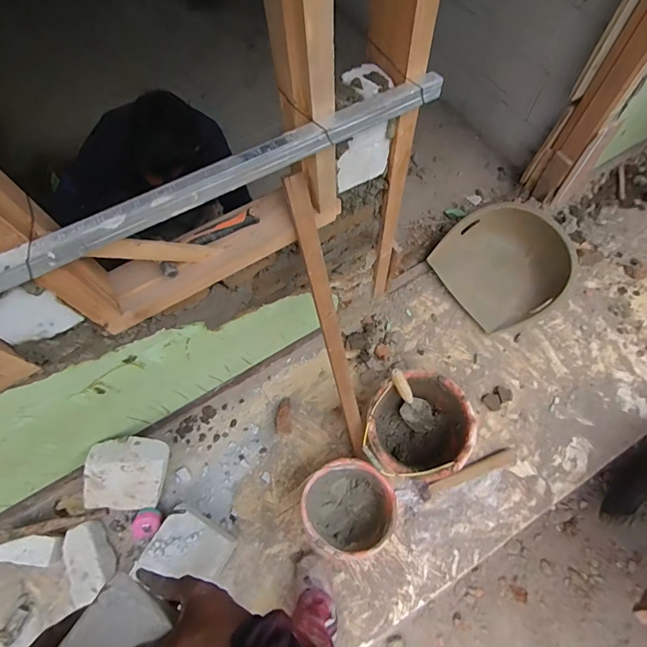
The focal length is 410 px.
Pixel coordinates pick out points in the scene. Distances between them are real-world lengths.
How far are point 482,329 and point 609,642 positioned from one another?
3.356 feet

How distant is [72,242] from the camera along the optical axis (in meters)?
0.532

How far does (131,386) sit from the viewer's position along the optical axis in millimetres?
1028

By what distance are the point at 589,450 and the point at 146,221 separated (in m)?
1.444

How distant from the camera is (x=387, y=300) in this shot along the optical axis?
1.521m

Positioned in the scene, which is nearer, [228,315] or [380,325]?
[228,315]

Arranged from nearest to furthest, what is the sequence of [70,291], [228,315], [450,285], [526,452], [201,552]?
[70,291] → [228,315] → [201,552] → [526,452] → [450,285]

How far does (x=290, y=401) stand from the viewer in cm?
140.9

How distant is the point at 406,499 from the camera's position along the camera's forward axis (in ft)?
4.183

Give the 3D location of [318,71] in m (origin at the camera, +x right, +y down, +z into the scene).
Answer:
(-0.007, -0.341, 0.547)

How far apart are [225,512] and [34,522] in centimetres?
61.2

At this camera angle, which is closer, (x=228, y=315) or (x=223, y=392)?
(x=228, y=315)

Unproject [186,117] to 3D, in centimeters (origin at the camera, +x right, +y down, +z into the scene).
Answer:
(-34.7, -52.3, 103.3)

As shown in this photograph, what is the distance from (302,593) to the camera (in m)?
1.158

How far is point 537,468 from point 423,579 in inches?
19.06

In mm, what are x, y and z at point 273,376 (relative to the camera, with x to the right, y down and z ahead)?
(-173, 185, 1447)

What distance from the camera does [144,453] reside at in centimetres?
114.7

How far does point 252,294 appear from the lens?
0.988 m

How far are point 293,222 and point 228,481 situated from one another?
901 millimetres

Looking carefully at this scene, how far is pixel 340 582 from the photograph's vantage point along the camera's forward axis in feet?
3.970

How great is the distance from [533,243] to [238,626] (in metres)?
1.536

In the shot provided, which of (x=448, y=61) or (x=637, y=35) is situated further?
(x=448, y=61)

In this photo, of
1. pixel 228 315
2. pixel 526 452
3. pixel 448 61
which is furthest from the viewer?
pixel 448 61
